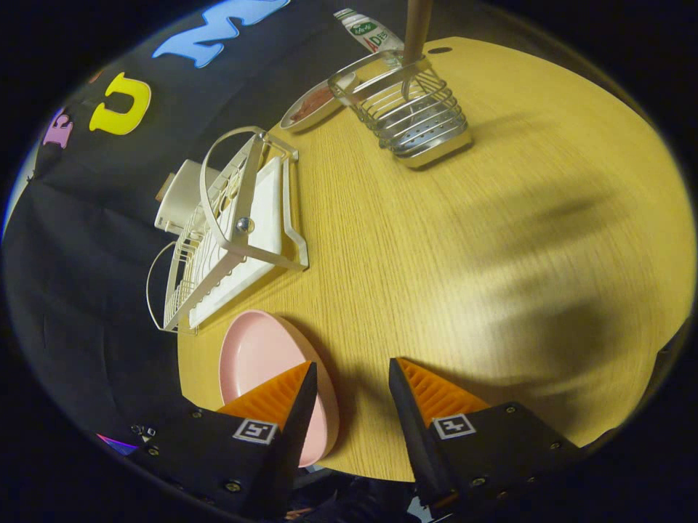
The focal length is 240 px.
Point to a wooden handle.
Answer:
(416,33)

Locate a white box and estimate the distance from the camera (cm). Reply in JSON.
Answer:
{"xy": [182, 196], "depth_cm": 45.4}

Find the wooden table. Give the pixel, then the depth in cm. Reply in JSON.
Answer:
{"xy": [462, 240], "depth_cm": 14.7}

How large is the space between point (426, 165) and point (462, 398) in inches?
7.70

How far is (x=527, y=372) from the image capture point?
9.3 centimetres

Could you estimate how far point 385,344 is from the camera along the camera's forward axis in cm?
15.9

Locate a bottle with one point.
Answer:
[367, 30]

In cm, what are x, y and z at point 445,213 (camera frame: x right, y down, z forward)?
(7.0, -4.1, 16.1)

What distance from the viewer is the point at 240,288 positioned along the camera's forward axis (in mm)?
274

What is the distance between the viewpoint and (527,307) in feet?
0.351

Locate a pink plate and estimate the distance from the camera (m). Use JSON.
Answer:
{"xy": [258, 356], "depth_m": 0.231}

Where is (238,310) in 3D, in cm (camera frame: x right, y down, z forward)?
(-15.8, 7.9, 30.9)

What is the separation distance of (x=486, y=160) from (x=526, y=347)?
0.155 meters

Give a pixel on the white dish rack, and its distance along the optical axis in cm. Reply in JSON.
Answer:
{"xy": [233, 236], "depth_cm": 17.6}

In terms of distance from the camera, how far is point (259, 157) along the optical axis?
0.263 meters

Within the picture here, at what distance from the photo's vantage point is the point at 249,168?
237 mm

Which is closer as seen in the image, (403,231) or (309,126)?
(403,231)

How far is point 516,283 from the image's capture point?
116mm

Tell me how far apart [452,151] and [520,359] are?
18.7 cm

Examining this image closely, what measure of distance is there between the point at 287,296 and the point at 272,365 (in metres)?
0.085

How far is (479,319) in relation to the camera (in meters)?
0.124

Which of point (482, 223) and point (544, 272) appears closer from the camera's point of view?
point (544, 272)
